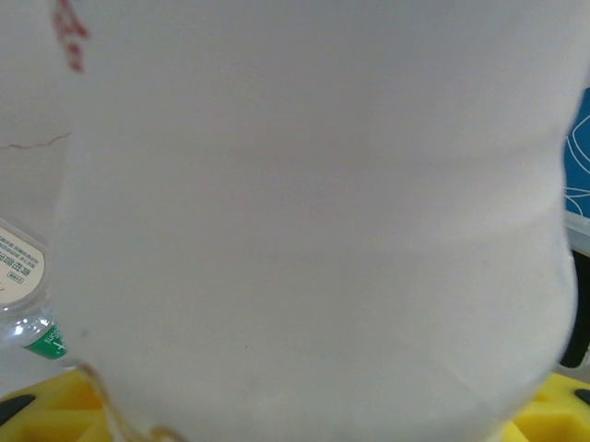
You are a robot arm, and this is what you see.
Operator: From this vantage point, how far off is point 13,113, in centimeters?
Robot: Looks like 25.1 cm.
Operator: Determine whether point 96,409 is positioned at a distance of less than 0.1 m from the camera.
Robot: yes
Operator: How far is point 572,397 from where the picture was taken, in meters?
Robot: Depth: 0.061 m.
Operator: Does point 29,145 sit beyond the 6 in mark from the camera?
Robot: yes
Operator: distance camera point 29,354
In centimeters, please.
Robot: The camera is 23.1 cm from point 29,354.
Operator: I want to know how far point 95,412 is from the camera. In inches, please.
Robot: Its depth is about 2.4 in.
